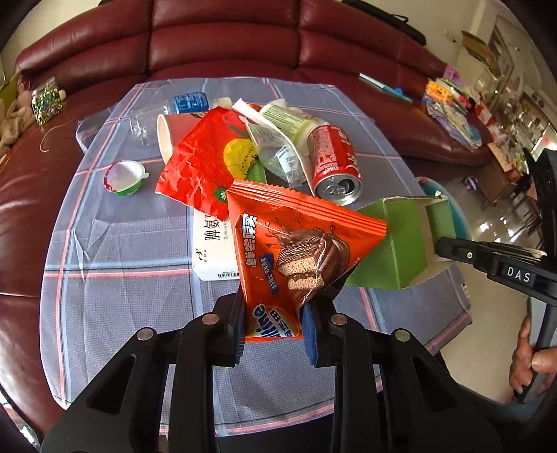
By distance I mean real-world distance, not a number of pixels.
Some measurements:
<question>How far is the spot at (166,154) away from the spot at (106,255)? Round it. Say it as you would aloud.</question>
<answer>six inches</answer>
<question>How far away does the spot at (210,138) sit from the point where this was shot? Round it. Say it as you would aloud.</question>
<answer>eight inches</answer>
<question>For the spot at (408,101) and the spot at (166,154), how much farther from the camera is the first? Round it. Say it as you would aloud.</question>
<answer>twenty-four inches</answer>
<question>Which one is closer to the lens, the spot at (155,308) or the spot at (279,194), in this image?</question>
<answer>the spot at (279,194)</answer>
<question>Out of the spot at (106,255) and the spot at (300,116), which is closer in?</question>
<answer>the spot at (106,255)</answer>
